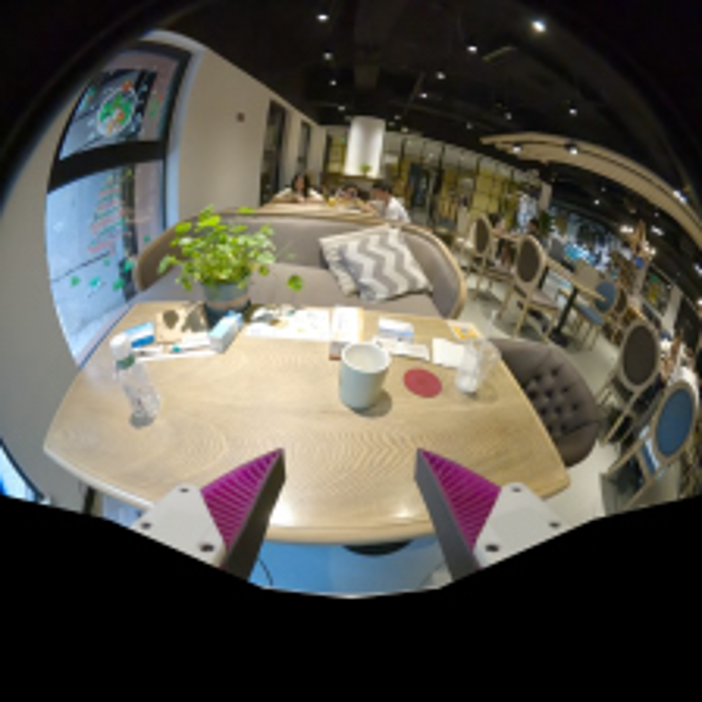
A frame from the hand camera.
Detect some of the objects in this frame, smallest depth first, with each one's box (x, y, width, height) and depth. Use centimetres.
- clear plastic bottle: [110, 332, 50, 88], 34.8 cm
- clear drinking glass: [454, 338, 47, 57], 50.2 cm
- white ceramic mug: [338, 342, 54, 69], 52.2 cm
- blue tissue pack: [125, 323, 29, 25], 53.0 cm
- green potted plant: [160, 207, 116, 113], 56.2 cm
- blue tissue pack: [210, 313, 34, 41], 57.1 cm
- red round coaster: [404, 370, 38, 28], 58.1 cm
- gray tufted chair: [489, 338, 113, 129], 71.5 cm
- gray chevron pillow: [338, 229, 94, 72], 136.3 cm
- gray chevron pillow: [320, 226, 72, 69], 146.9 cm
- gray sofa: [135, 207, 332, 113], 150.3 cm
- white cylindrical lamp: [342, 116, 43, 63], 397.1 cm
- green potted plant: [539, 210, 16, 28], 445.9 cm

